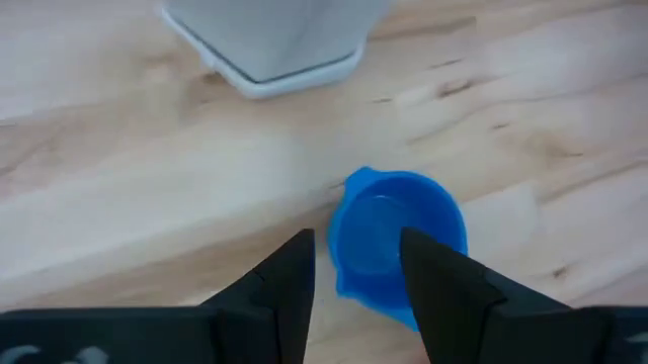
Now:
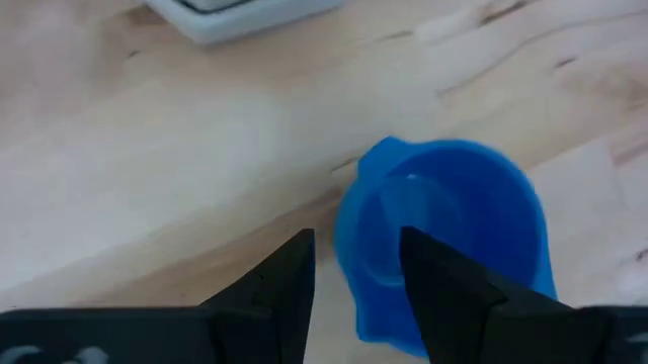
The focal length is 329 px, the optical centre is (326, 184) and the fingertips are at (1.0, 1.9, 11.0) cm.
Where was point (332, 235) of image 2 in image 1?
[326, 233]
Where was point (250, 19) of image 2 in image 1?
[285, 87]
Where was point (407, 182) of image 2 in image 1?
[377, 199]
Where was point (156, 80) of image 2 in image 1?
[217, 120]
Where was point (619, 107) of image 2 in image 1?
[541, 162]
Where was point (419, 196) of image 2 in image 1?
[385, 210]
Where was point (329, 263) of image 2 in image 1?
[321, 254]
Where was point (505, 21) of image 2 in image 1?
[458, 96]
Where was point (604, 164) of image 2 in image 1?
[529, 203]
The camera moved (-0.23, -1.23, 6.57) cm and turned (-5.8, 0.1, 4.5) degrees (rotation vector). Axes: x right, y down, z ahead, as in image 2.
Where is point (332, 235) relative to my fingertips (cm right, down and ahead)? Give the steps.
Match in image 1: (326, 233)
Lens distortion: small
Without the rotation = (326, 233) rotated by (5.8, -0.1, -4.5) degrees = (328, 199)
Disparity in y = 199 − 235 = -36 px
Pixels from centre = 199 − 184 = 15 px
Depth = (focal length × move down − pixels from centre × move ahead) / disparity = (329 × (-1.23) − 15 × 6.57) / (-36) = (-404.67 − 98.55) / (-36) = -503.22 / (-36) = 14.0 cm
Right of the camera = (x − centre x) × depth / focal length = (332 − 326) × 14.0 / 329 = 0.3 cm
Down from the camera = (y − centre y) × depth / focal length = (235 − 184) × 14.0 / 329 = 2.2 cm
From the fingertips = (right, down, depth) − fingertips = (0.3, 2.2, 14.0) − (1.0, 1.9, 11.0) = (-0.7, 0.3, 3.0) cm
Is that point where the fingertips would close? no
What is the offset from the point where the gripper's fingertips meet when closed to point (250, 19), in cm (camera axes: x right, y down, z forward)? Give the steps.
Match in image 1: (285, 87)
Lens distortion: small
Without the rotation = (285, 87) rotated by (5.8, -0.1, -4.5) degrees = (274, 53)
Disparity in y = 53 − 19 = 34 px
Pixels from centre = 53 − 184 = -131 px
Depth = (focal length × move down − pixels from centre × move ahead) / disparity = (329 × (-1.23) − (-131) × 6.57) / 34 = (-404.67 − (-860.67)) / 34 = 456 / 34 = 13.4 cm
Right of the camera = (x − centre x) × depth / focal length = (250 − 326) × 13.4 / 329 = -3.1 cm
Down from the camera = (y − centre y) × depth / focal length = (19 − 184) × 13.4 / 329 = -6.7 cm
From the fingertips = (right, down, depth) − fingertips = (-3.1, -6.7, 13.4) − (1.0, 1.9, 11.0) = (-4.1, -8.6, 2.4) cm
Is that point where the fingertips would close? no
